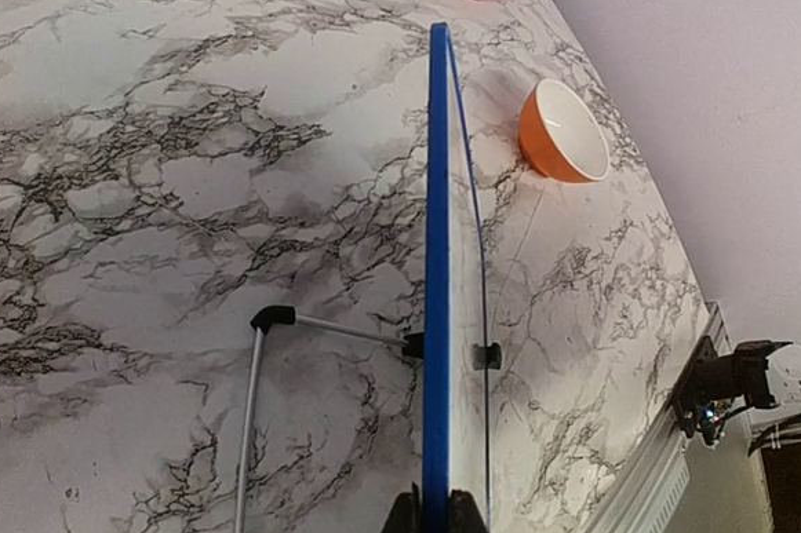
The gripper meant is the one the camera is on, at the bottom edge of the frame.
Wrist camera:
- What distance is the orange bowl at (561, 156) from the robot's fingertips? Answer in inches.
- ~14.5 inches
